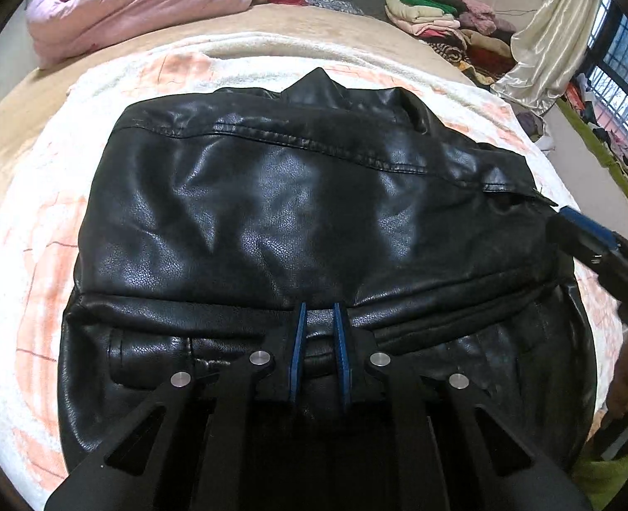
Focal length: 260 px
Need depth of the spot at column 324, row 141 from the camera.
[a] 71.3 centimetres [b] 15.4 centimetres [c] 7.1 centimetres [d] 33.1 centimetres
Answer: [b] 15.4 centimetres
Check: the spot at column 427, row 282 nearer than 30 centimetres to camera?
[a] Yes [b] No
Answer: [a] Yes
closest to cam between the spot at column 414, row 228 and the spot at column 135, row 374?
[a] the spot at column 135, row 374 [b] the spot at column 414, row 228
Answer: [a] the spot at column 135, row 374
